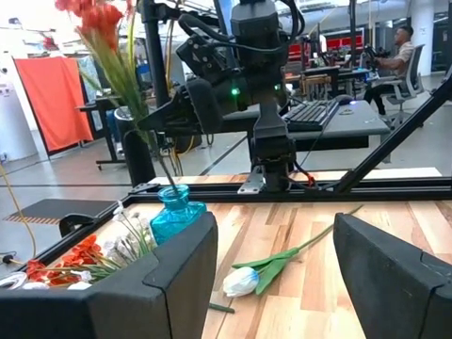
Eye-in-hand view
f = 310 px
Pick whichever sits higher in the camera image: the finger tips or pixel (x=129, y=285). the finger tips
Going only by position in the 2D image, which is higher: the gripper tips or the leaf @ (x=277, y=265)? the gripper tips
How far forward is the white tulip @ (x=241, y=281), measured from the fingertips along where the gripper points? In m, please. 0.224
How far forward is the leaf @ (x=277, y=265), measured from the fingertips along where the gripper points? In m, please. 0.273
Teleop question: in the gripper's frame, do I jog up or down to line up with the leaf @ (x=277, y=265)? down
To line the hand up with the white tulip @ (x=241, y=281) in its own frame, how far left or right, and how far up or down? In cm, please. left: 2.1 / down: 21.0
